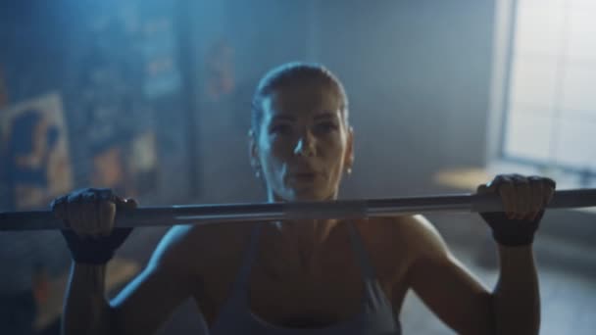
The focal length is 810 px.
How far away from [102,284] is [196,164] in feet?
8.85

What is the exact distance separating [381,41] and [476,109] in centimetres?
60

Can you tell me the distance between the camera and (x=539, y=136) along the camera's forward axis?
13.6ft

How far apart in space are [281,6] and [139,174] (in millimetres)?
1210

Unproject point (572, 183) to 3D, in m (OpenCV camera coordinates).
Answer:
(1.35, 0.08, 3.99)

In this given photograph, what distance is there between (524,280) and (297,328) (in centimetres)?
36

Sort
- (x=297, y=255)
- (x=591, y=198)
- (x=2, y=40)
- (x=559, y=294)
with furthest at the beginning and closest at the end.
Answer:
(x=559, y=294) > (x=2, y=40) > (x=297, y=255) > (x=591, y=198)

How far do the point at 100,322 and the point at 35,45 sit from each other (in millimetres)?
1929

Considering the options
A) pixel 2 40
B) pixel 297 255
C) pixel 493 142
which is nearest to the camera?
pixel 297 255

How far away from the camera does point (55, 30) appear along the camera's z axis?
2.99 meters

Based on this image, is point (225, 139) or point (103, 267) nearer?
point (103, 267)

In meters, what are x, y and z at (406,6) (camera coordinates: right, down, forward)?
(0.54, -0.81, 4.07)

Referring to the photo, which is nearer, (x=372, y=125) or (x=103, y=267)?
(x=103, y=267)

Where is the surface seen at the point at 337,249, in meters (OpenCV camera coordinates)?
(0.07, 0.14, 1.42)

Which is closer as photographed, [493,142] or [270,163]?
[270,163]

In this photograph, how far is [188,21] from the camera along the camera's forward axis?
12.1 ft

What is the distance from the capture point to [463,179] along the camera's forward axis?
409 cm

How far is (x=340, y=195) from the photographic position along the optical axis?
4.55m

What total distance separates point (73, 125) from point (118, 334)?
6.69 feet

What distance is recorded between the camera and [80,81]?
317 centimetres

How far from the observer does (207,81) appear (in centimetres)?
389

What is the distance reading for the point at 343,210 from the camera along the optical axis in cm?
117

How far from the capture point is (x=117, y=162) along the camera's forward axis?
11.4 feet
